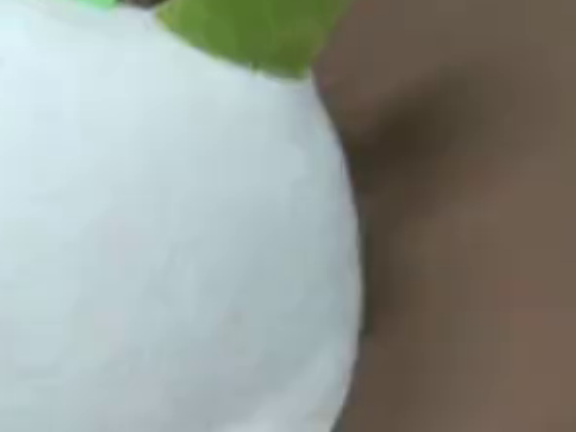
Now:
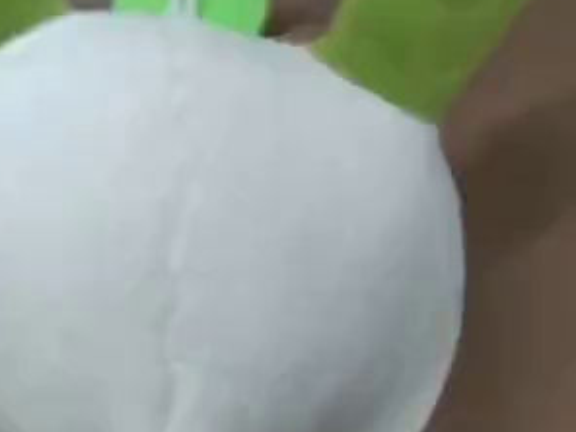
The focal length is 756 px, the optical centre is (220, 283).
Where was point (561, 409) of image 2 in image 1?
[518, 421]
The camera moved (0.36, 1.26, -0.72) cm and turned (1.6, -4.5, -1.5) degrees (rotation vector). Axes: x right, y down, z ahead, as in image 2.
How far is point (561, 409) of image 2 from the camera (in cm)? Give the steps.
Match in image 1: (518, 421)
Lens distortion: small
Without the rotation = (518, 421) rotated by (-1.6, 4.5, 1.5) degrees = (587, 457)
Disparity in y = 457 - 409 = 48 px
Pixels from centre = 457 - 283 = 174 px
Depth = (focal length * move down - pixels from centre * move ahead) / disparity = (756 * 1.26 - 174 * (-0.72)) / 48 = (952.56 - (-125.28)) / 48 = 1077.84 / 48 = 22.5 cm
